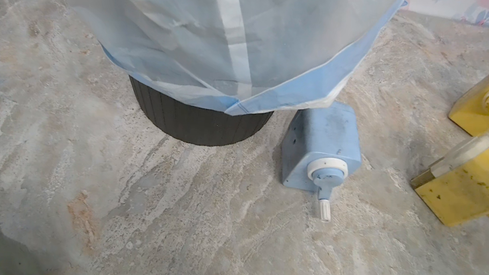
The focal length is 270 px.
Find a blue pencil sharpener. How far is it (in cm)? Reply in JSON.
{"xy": [321, 142], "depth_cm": 23.9}
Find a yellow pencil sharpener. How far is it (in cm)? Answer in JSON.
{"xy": [473, 184], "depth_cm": 26.9}
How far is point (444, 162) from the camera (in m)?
0.29
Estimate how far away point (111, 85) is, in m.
0.32
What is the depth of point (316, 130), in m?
0.24
